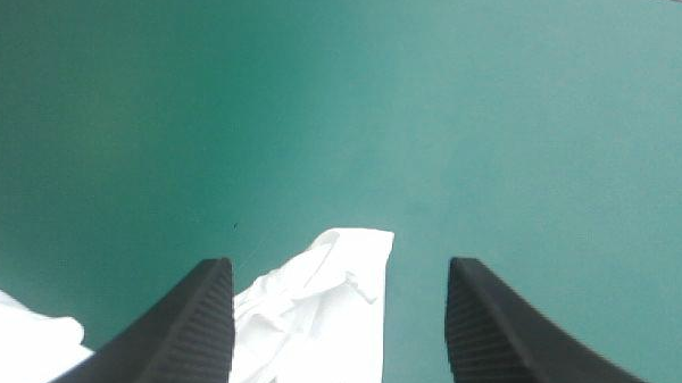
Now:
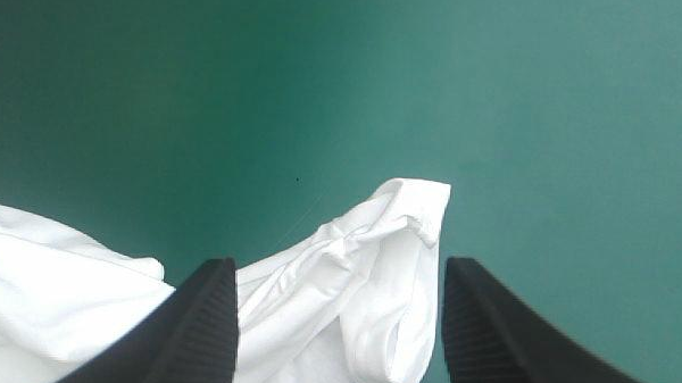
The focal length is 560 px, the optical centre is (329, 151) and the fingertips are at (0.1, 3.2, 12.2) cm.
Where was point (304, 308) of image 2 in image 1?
[238, 371]
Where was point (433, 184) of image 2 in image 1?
[375, 233]
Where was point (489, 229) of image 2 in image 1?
[434, 278]
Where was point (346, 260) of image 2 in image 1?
[279, 321]
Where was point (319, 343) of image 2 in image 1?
out of view
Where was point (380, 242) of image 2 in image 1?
[320, 296]
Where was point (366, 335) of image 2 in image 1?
out of view
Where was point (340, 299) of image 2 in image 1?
[276, 360]
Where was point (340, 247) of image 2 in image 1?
[274, 305]
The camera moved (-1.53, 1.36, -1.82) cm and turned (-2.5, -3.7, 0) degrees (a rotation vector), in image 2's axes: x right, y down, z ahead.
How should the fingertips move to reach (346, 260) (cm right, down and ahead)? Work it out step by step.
Match in image 1: (279, 321)
Lens distortion: small
Without the rotation = (279, 321) rotated by (2.5, 3.7, 0) degrees = (316, 294)
Shift in y = 294 - 260 = 34 px
Pixels from centre = 294 - 151 = 143 px
Depth = (focal length · move down - pixels from centre · move ahead) / shift = (560 · 1.36 - 143 · (-1.82)) / 34 = (761.6 - (-260.26)) / 34 = 1021.86 / 34 = 30.1 cm
Right of the camera = (x - centre x) · depth / focal length = (346 - 329) · 30.1 / 560 = 0.9 cm
Down from the camera = (y - centre y) · depth / focal length = (260 - 151) · 30.1 / 560 = 5.9 cm
Offset = (right, down, depth) - fingertips = (0.9, 5.9, 30.1) - (0.1, 3.2, 12.2) = (0.8, 2.7, 17.9) cm
Between the fingers? no
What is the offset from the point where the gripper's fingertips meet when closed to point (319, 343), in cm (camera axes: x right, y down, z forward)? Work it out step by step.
Match in image 1: out of view, so can't triangulate
Depth by eye ≈ 33.4 cm
Right of the camera = (x - centre x) · depth / focal length = (319 - 329) · 33.4 / 560 = -0.6 cm
Down from the camera = (y - centre y) · depth / focal length = (343 - 151) · 33.4 / 560 = 11.5 cm
Offset = (right, down, depth) - fingertips = (-0.6, 11.5, 33.4) - (0.1, 3.2, 12.2) = (-0.7, 8.3, 21.2) cm
Between the fingers? no
